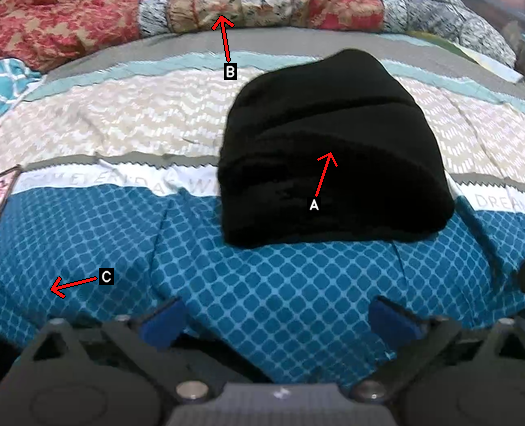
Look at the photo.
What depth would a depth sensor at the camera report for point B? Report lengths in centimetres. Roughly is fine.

~63 cm

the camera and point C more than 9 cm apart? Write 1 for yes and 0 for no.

1

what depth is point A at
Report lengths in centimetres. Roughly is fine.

~20 cm

